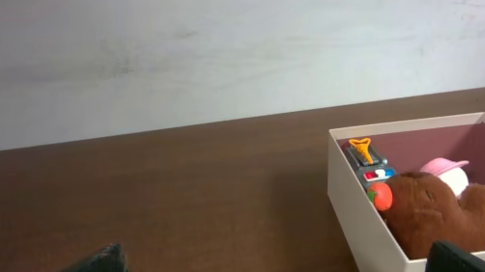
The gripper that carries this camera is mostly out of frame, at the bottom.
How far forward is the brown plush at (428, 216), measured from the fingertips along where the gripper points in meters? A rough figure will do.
roughly 0.13 meters

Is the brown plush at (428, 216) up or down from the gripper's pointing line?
down

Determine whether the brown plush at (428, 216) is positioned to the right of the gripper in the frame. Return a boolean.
true

